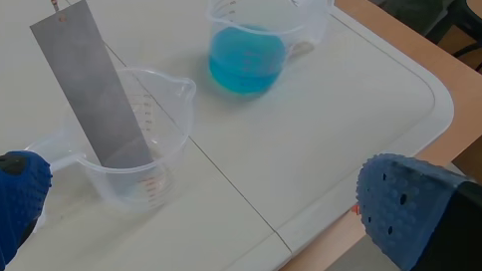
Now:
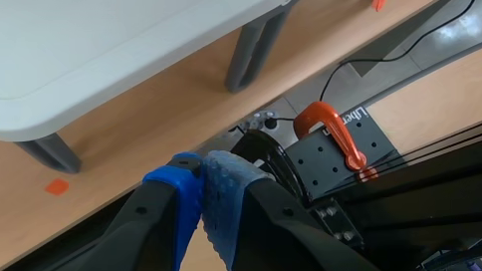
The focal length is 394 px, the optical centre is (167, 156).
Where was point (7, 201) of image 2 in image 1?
out of view
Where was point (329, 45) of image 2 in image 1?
[319, 253]
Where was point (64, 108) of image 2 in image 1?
out of view
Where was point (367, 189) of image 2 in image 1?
out of view
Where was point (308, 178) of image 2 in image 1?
out of view
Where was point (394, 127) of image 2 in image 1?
out of view
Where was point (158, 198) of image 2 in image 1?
on the gripper
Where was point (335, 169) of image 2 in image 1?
out of view
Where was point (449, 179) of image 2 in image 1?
out of view
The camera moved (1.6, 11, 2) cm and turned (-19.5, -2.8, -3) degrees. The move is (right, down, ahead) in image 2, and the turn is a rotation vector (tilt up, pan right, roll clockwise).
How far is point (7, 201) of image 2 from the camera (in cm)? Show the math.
Same point in image 1: out of view, so can't triangulate
Depth by eye ≈ 47.8 cm
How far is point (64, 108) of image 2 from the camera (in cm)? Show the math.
Same point in image 1: out of view, so can't triangulate
Depth by eye ≈ 27.4 cm
